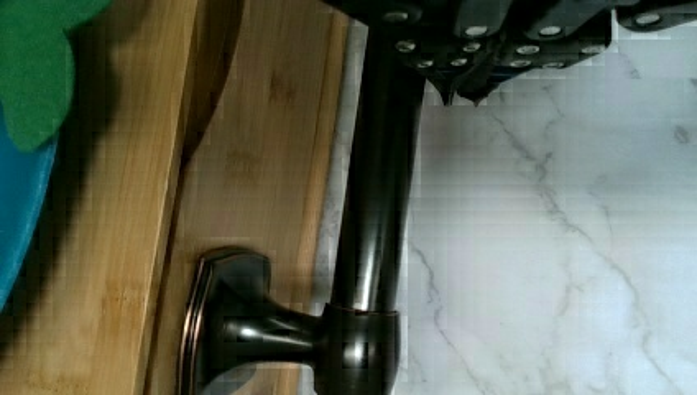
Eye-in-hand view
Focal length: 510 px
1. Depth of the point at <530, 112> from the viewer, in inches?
About 9.0 in.
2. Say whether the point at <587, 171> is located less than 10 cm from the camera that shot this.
no
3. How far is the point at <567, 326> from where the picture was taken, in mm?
Approximately 218 mm.
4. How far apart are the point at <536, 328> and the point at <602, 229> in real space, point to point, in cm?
That's roughly 5.1 cm.
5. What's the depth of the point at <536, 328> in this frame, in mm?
221 mm.
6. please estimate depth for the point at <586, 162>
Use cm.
22.3 cm or so.
